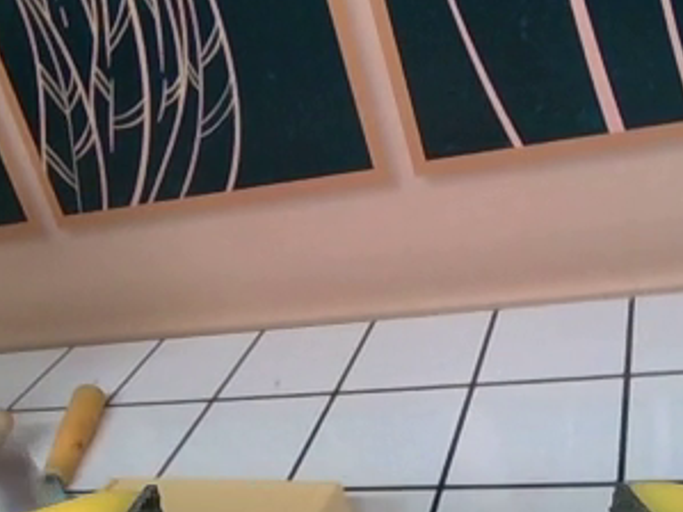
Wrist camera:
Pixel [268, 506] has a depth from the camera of 48cm.
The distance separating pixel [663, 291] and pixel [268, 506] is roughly 35cm.
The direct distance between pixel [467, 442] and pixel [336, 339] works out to 19cm.
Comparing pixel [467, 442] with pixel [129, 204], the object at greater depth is pixel [129, 204].
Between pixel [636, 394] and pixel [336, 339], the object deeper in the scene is pixel [336, 339].
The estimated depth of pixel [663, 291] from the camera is 67cm.
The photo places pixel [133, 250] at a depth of 82cm.
